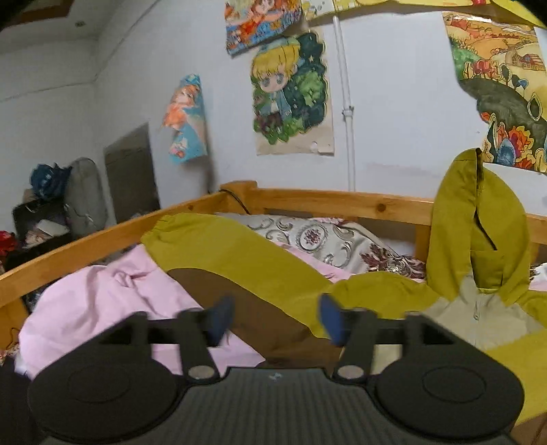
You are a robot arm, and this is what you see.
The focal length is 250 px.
I'd like the distance from the camera to the outstretched sleeve at <218, 253>. Use a full sentence.
The range from the camera to the outstretched sleeve at <218, 253> is 459 mm.
Give the depth of the surface at <368, 323> relative to the camera. Use a full sentence.
Along the camera's viewing axis, the surface at <368, 323> is 83 mm out.
Which of the surface at <172, 274> and the surface at <134, 228> is at the greater distance from the camera? Use a full sentence.
Between the surface at <172, 274> and the surface at <134, 228>, the greater distance from the camera belongs to the surface at <134, 228>.
how far away is the surface at <251, 136> from the camera in this shot
Use a full sentence.
Along the camera's viewing axis, the surface at <251, 136> is 761 mm out.
What's the distance between the outstretched sleeve at <218, 253> and the surface at <172, 274>? Use a full sentence.
The direct distance between the outstretched sleeve at <218, 253> and the surface at <172, 274> works out to 94 mm.
Is the surface at <327, 244> nearer than 1200 mm to the camera or not? Reply YES or NO.
YES
How far is the surface at <368, 323> to the surface at <134, 228>? Use a full sentence.
The estimated distance from the surface at <134, 228> to the surface at <368, 323> is 601 mm.
